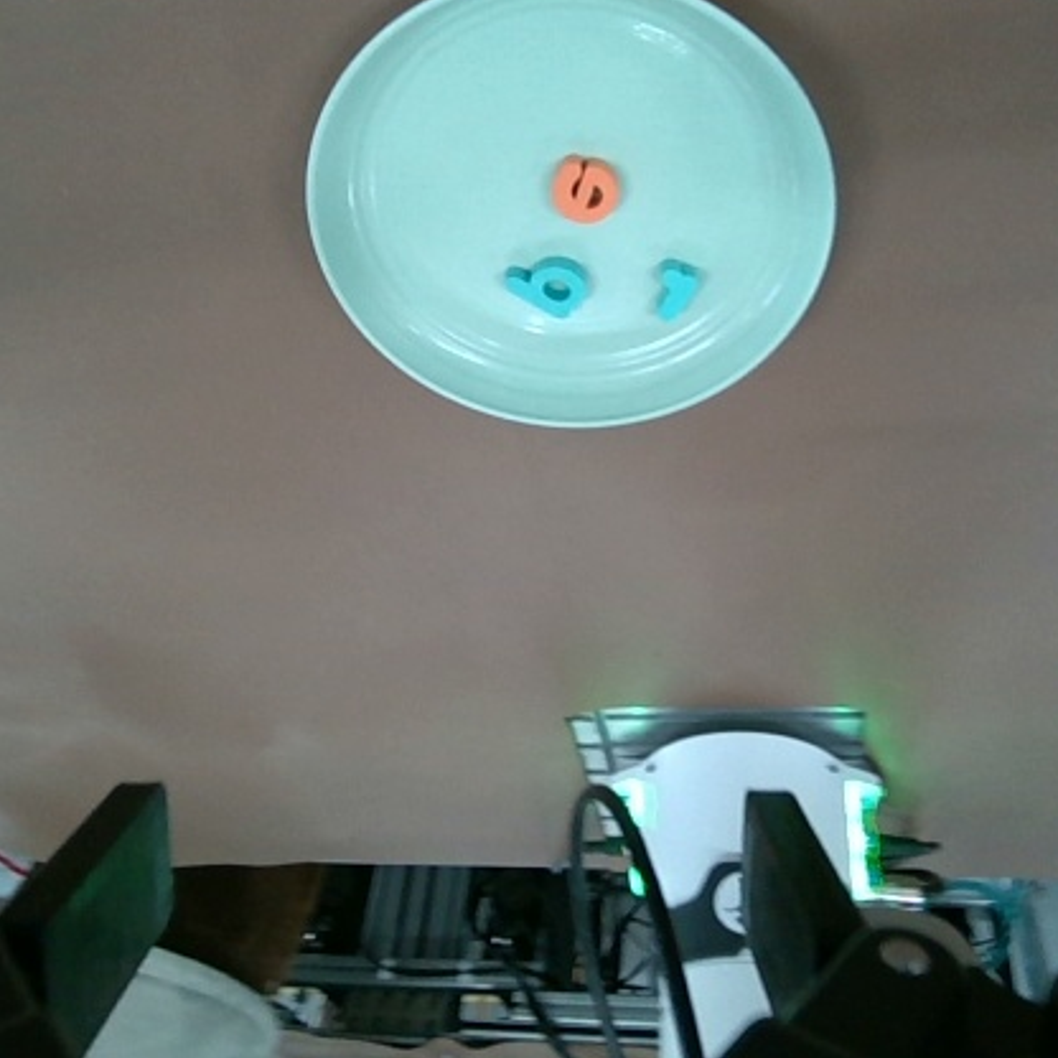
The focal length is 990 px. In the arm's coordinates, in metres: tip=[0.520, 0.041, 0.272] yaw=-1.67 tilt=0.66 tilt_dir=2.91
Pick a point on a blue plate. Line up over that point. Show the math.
Blue plate: at (520, 69)
Spot straight below the gripper: (569, 102)
Offset right in the picture: about -0.018 m
Offset up in the picture: about 0.011 m
Picture right, in the arm's axes = (cos(yaw), sin(yaw)) = (cos(-1.67), sin(-1.67)) = (-0.099, -0.995)
Picture up, in the arm's axes = (-sin(yaw), cos(yaw)) = (0.995, -0.099)
Move = offset right * picture right + offset up * picture up = -0.018 * (-0.099, -0.995) + 0.011 * (0.995, -0.099) = (0.013, 0.017) m
Goal = tip + move = (0.520, 0.041) + (0.013, 0.017) = (0.533, 0.058) m
Length of the move = sqrt(0.013^2 + 0.017^2) = 0.021 m
Lined up already (within 0.02 m)? 0.021 >= 0.02, so no
